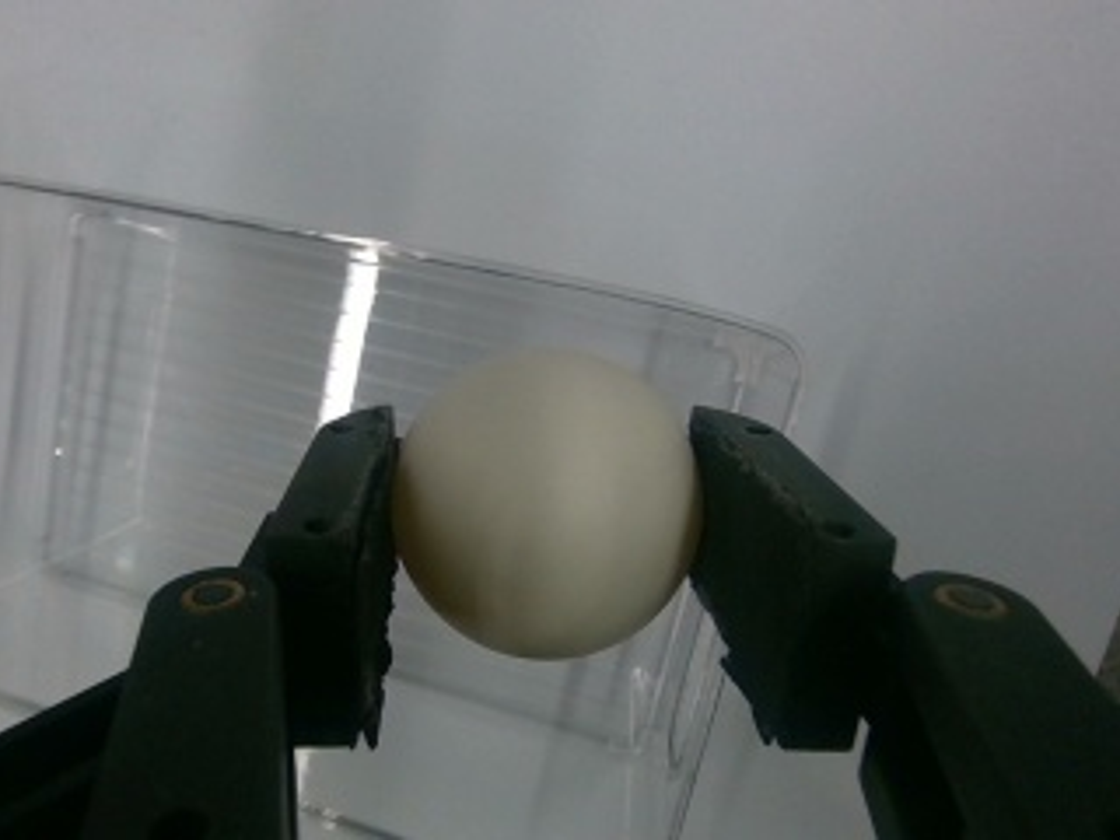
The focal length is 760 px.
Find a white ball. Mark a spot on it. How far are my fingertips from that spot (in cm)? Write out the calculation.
Where the fingertips would meet: pixel (541, 470), depth ~ 11.4 cm
White ball: pixel (544, 488), depth ~ 7.9 cm
Forward = object depth - fingertip depth = 7.9 - 11.4 = -3.5 cm
Right of the fingertips ~ -0.3 cm
Down from the fingertips ~ 0.0 cm
Distance = sqrt(forward**2 + right**2 + down**2) = sqrt((-3.5)**2 + (-0.3)**2 + 0.0**2) = 3.5 cm
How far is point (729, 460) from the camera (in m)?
0.082
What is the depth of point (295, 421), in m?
0.290
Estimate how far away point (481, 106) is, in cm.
26.0
